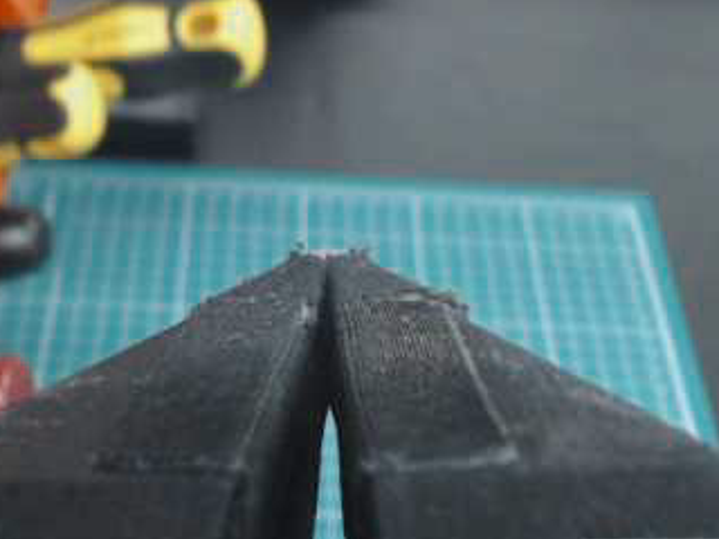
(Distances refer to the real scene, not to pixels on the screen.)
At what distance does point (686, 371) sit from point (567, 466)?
491 mm

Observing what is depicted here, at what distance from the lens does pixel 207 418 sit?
0.091m

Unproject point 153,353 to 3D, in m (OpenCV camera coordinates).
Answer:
(-0.016, 0.007, 0.111)

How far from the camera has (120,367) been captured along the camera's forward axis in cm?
10.6

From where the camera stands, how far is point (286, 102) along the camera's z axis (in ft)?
2.139

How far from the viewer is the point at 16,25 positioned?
1.276ft

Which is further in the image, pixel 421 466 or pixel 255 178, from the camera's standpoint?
pixel 255 178

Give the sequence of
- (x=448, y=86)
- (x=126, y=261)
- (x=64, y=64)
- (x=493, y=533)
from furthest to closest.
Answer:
(x=448, y=86) → (x=126, y=261) → (x=64, y=64) → (x=493, y=533)

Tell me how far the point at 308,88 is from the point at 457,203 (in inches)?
3.89

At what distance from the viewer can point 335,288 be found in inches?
5.73

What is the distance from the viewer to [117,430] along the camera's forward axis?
0.088 meters

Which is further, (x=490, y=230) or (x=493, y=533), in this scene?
(x=490, y=230)

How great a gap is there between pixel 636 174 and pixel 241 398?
565mm

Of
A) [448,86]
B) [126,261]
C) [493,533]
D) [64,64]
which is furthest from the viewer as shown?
[448,86]

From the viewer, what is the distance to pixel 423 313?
130mm

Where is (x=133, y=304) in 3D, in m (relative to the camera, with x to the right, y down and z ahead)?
(-0.086, 0.013, 0.547)

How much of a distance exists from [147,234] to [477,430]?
0.498 metres

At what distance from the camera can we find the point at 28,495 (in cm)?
7.6

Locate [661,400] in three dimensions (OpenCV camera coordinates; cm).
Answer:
(11.4, 5.0, 54.2)

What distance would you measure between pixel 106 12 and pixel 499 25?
1.201 feet

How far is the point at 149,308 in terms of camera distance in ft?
1.792

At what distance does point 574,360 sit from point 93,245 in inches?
7.64

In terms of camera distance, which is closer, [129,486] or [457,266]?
[129,486]
